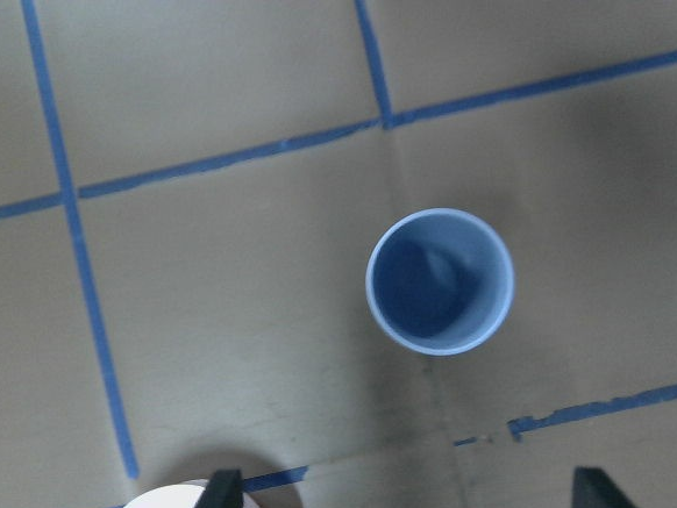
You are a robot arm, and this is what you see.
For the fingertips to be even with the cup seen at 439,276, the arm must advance 23.3 cm.
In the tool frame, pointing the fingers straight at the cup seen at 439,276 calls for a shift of 3.9 cm right and 3.7 cm up.
